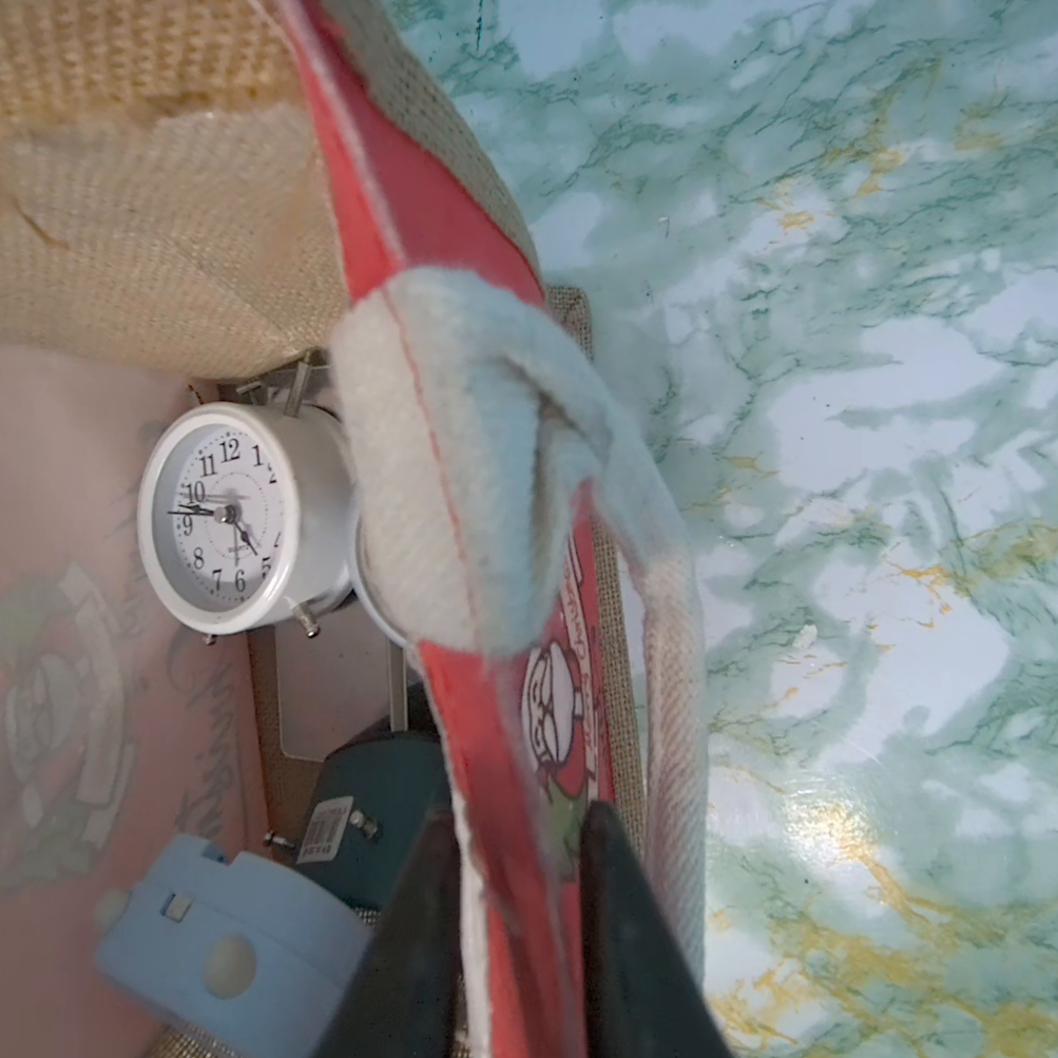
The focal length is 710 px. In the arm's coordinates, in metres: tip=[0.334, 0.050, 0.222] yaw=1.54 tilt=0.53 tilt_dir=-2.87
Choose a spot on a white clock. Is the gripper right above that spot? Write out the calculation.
White clock: at (243, 521)
Where the gripper would land: (495, 849)
Gap right in the image ≈ -0.127 m
Gap up in the image ≈ 0.030 m
Image right, in the arm's axes = (cos(yaw), sin(yaw)) = (cos(1.54), sin(1.54)) = (0.031, 1.000)
Image up, in the arm's axes = (-sin(yaw), cos(yaw)) = (-1.000, 0.031)
Move = gap right · image right + gap up · image up = -0.127 · (0.031, 1.000) + 0.030 · (-1.000, 0.031) = (-0.034, -0.126) m
New position = tip + move = (0.334, 0.050) + (-0.034, -0.126) = (0.300, -0.076) m
Distance to move = √((-0.034)² + (-0.126)²) = 0.131 m
Lined up (within 0.02 m)? 0.131 ≥ 0.02, so no
